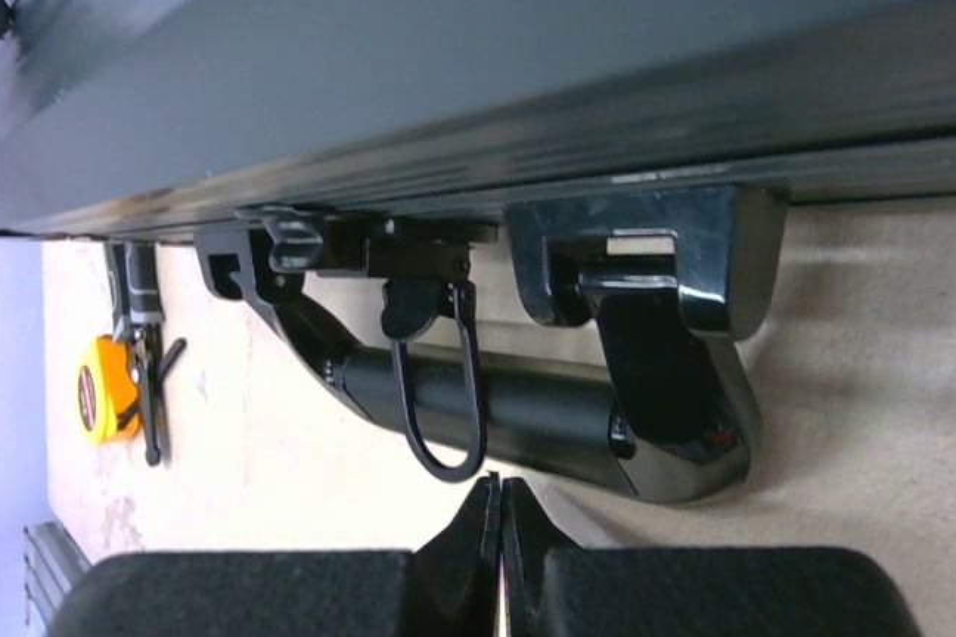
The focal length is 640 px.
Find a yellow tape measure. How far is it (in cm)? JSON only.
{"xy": [106, 388], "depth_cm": 36.1}
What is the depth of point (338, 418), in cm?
22.4
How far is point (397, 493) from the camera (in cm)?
20.2
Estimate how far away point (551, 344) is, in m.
0.153
